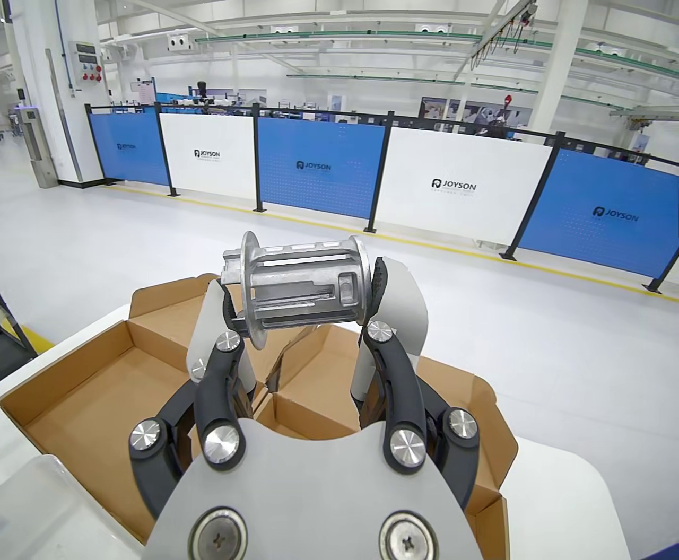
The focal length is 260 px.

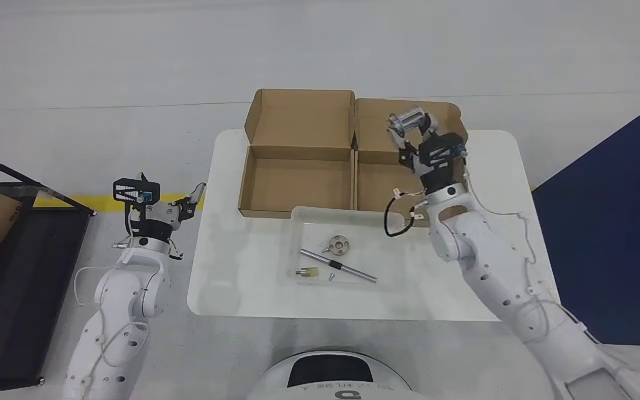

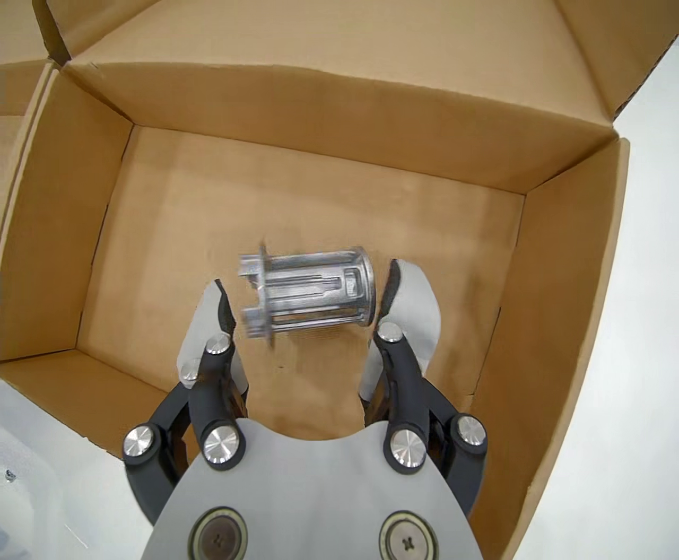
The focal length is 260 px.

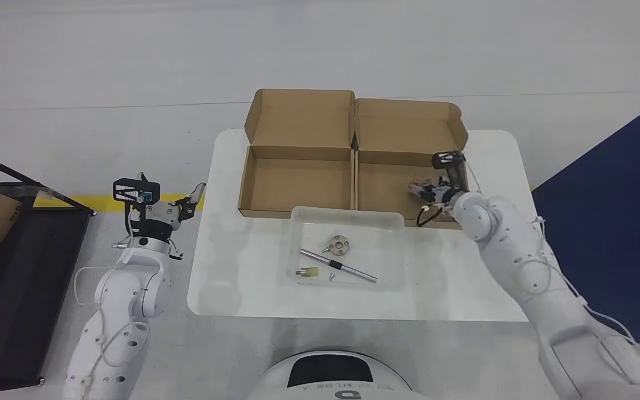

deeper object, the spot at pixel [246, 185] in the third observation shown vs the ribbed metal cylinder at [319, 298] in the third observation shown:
The spot at pixel [246, 185] in the third observation shown
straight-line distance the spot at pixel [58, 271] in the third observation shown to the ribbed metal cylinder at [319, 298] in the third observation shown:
22 cm
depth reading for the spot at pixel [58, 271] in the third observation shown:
19 cm
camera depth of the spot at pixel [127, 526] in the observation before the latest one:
20 cm
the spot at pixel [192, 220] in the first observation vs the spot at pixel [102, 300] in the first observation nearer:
The spot at pixel [102, 300] in the first observation
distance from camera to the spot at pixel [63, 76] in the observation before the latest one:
16 cm
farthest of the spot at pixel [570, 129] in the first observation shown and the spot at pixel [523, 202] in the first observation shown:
The spot at pixel [570, 129] in the first observation shown
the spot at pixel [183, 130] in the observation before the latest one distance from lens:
21 cm
